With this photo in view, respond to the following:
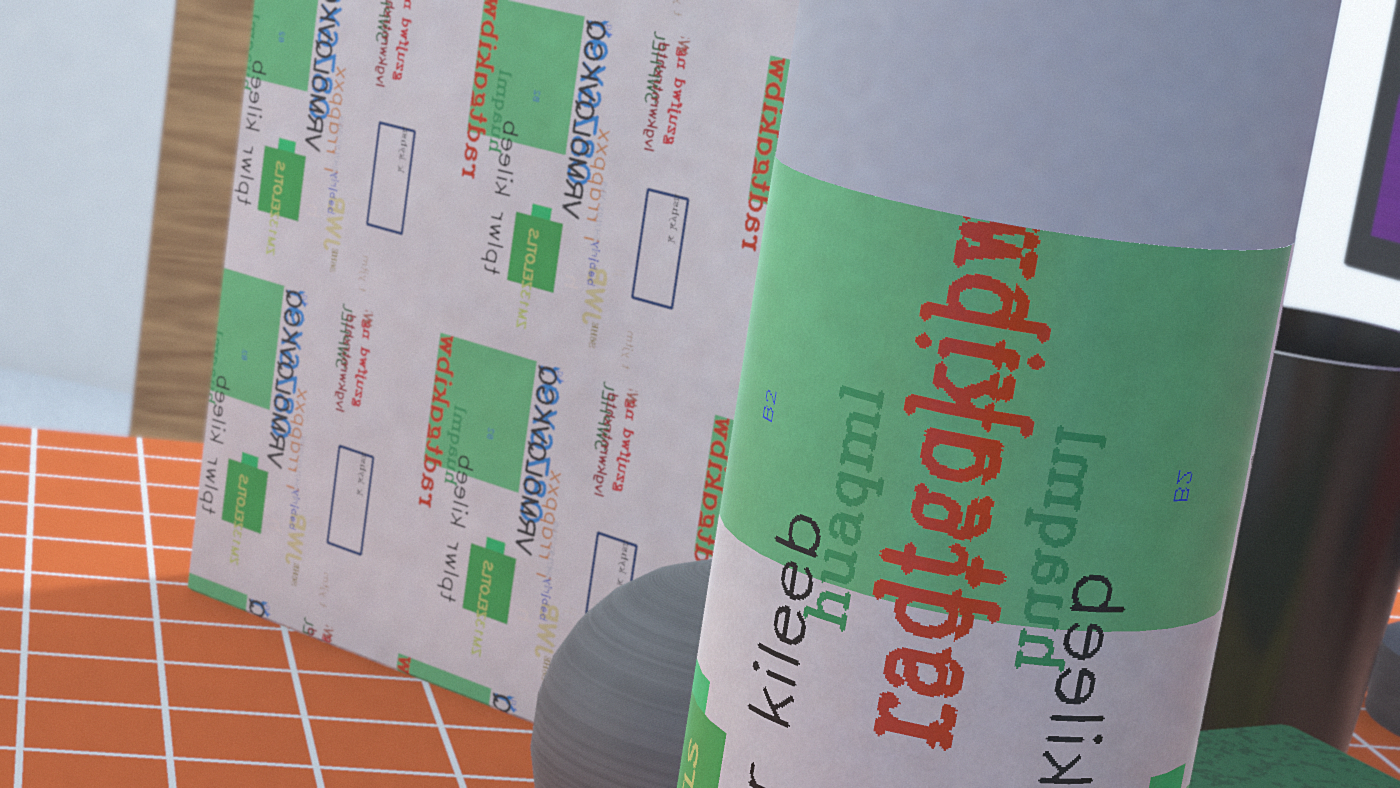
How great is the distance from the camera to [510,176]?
1.928 feet

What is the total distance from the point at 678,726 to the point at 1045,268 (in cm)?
13.5

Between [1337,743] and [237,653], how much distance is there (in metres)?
0.239

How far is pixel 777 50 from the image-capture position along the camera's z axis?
0.547m

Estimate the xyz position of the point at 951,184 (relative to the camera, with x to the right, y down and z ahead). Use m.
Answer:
(0.033, -0.028, 0.368)

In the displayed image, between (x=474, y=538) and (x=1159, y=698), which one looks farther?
(x=474, y=538)

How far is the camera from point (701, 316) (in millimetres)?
563

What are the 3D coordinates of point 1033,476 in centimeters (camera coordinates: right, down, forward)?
(4.5, 1.1, 37.3)

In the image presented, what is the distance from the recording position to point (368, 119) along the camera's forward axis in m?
0.609

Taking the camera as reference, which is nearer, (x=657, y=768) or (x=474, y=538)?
(x=657, y=768)

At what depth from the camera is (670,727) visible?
0.469 metres

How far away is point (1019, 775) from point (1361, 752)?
30.8 centimetres

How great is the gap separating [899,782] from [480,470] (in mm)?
232

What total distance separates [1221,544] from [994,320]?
0.052 m

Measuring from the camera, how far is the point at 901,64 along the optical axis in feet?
1.214

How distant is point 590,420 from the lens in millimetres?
581

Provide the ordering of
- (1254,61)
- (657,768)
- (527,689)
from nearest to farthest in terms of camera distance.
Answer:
(1254,61)
(657,768)
(527,689)

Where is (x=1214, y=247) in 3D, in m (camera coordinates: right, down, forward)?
(0.069, -0.020, 0.373)

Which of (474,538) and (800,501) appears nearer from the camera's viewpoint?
(800,501)

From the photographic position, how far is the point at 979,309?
36.9 centimetres

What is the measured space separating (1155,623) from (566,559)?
22.3 cm

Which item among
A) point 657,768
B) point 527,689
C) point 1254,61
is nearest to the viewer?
point 1254,61

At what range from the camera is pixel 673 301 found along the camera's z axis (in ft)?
1.858
